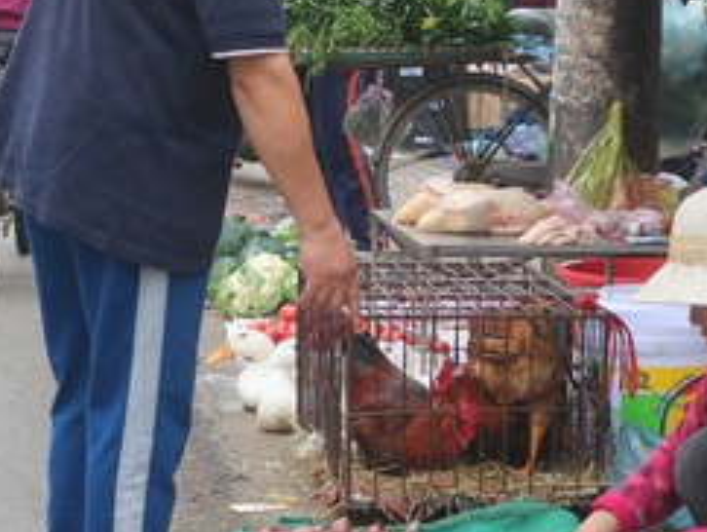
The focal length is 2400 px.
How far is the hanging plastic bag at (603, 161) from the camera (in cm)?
813.3
